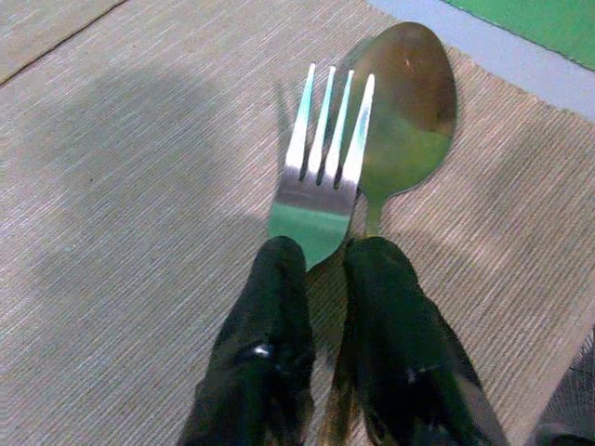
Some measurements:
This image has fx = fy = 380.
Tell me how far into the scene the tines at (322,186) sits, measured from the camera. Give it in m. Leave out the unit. 0.116
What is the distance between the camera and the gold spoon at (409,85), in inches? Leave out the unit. 4.9
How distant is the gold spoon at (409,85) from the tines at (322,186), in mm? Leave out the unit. 46
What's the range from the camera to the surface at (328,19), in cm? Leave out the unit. 15.3
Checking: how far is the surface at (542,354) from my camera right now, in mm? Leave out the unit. 99
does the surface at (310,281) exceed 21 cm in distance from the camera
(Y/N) N
